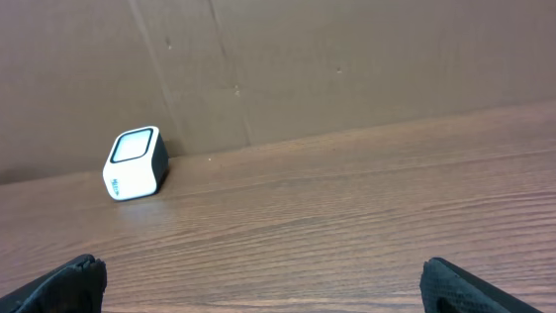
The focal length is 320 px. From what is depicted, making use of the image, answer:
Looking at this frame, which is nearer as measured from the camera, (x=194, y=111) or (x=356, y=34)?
(x=356, y=34)

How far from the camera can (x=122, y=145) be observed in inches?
22.91

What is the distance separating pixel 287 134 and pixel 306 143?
5.0cm

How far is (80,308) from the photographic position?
0.082 m

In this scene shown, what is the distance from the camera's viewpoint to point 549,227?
316mm

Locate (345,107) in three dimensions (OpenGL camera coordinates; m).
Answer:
(0.126, 0.091, -0.601)

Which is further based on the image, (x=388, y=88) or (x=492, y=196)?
(x=388, y=88)

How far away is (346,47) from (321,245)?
35.0 cm

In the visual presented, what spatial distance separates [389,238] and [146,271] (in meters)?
0.285

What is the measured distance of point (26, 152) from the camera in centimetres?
74.7

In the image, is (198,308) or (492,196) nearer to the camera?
(198,308)

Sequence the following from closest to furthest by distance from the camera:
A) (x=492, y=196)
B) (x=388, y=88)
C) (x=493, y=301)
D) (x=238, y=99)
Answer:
(x=493, y=301) < (x=492, y=196) < (x=388, y=88) < (x=238, y=99)

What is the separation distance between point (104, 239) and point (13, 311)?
0.463 m

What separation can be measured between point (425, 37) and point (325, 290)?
440 millimetres

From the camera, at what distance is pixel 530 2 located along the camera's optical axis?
0.493m

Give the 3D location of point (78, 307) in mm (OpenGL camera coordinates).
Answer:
(-52, -39, -81)

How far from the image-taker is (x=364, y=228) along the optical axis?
0.370 metres

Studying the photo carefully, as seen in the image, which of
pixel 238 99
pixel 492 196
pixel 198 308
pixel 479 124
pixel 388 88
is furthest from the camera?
pixel 238 99

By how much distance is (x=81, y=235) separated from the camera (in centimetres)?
48.8

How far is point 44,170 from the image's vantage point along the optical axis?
76.6 centimetres

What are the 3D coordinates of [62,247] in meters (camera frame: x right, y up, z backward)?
(-0.324, -0.136, -0.471)

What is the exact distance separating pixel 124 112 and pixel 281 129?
0.331m

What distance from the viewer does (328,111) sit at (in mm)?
609
